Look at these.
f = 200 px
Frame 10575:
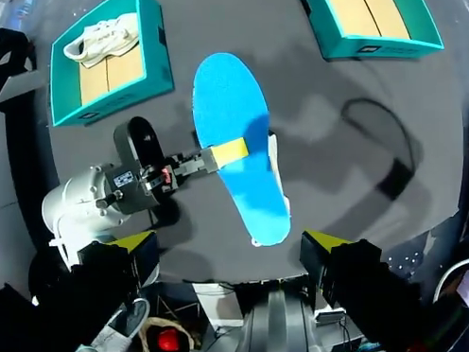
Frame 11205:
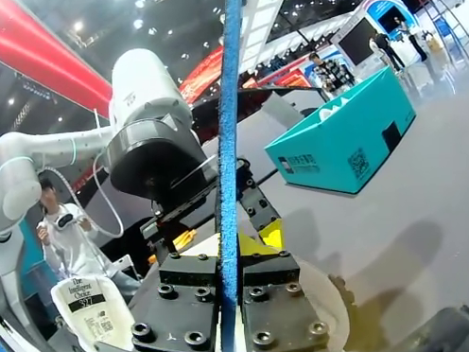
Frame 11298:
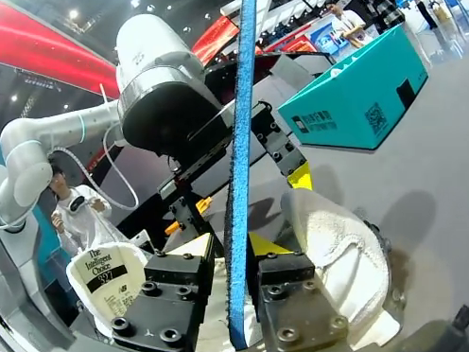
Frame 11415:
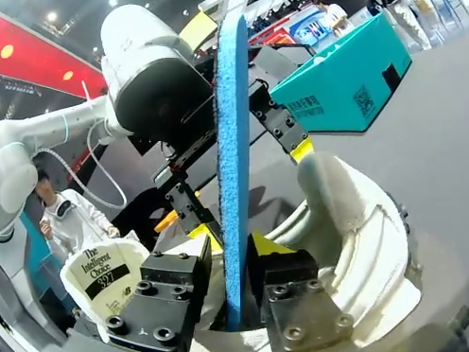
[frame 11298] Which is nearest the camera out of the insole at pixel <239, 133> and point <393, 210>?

The insole at pixel <239, 133>

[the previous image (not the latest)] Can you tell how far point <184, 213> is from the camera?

18.4 centimeters

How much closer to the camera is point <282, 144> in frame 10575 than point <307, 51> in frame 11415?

202.9 centimeters

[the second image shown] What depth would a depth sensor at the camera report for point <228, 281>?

7.9 centimeters

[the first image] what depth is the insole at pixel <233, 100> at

22.1 centimeters

